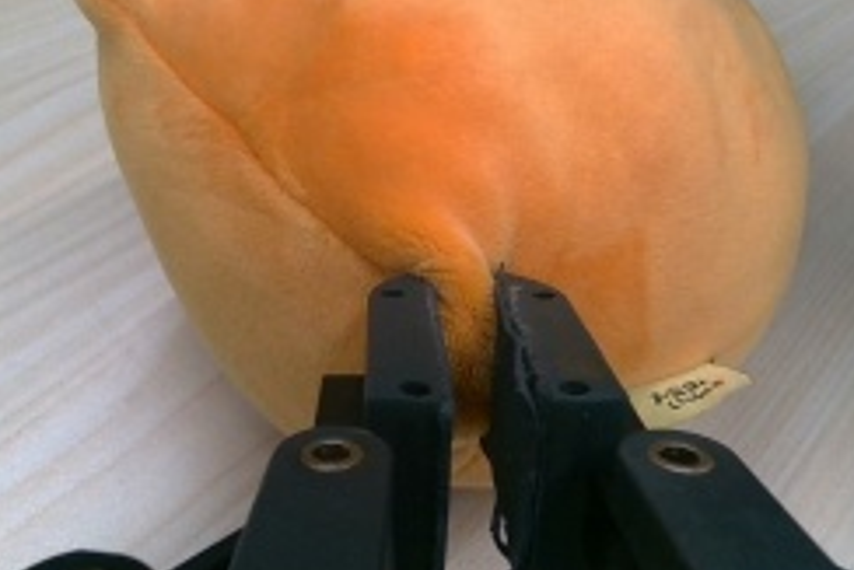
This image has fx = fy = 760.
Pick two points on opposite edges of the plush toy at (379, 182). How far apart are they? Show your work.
Physical size: about 10.3 cm
Endpoints: (155, 240), (786, 79)
Size in pixels = sqrt((786 - 155)^2 + (240 - 79)^2) = 651 px
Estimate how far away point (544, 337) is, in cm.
8.3
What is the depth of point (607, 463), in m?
0.074
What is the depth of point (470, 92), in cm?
9.5
